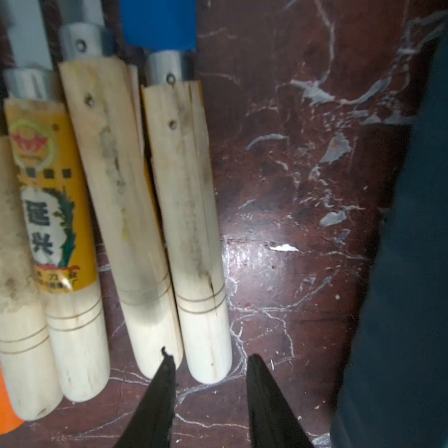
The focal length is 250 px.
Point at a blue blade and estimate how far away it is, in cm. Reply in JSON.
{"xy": [158, 22], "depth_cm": 7.9}
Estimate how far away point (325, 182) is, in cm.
11.7
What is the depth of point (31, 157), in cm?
8.2
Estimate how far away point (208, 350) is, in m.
0.117
